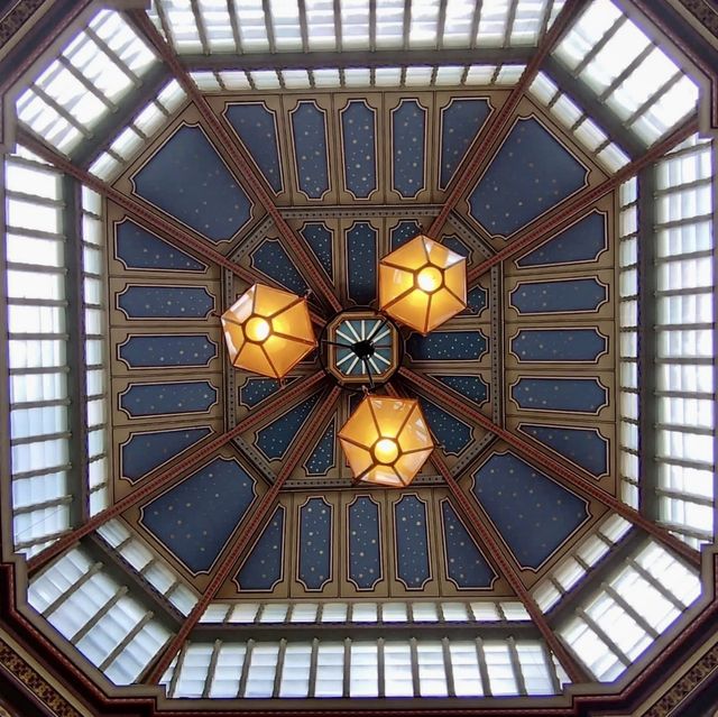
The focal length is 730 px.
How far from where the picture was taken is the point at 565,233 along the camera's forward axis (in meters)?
13.8

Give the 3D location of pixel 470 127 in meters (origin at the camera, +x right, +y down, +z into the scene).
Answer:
(2.05, -4.24, 13.39)

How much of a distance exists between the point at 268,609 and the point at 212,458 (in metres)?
3.13

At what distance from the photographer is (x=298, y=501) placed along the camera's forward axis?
14.8m

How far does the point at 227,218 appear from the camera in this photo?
14.0 metres

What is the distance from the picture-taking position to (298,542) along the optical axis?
14.6 meters

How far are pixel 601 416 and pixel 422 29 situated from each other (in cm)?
775

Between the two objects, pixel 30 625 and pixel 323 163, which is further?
pixel 323 163

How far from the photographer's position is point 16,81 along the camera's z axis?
10.1m

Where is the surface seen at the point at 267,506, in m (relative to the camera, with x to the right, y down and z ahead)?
(-1.79, 2.90, 14.30)

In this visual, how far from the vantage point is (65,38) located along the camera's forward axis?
1024cm

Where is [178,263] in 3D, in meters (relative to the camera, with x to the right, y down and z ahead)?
(-3.48, -1.84, 14.10)

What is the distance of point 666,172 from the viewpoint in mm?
12453

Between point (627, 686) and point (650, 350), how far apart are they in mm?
5578

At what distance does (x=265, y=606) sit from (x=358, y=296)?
6.32 m

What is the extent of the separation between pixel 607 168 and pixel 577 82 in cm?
169

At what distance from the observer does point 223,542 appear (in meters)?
14.4

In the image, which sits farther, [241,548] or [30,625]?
[241,548]

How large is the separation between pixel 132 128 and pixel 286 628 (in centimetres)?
940

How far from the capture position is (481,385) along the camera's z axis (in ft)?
48.1

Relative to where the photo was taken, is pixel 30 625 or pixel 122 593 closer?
pixel 30 625
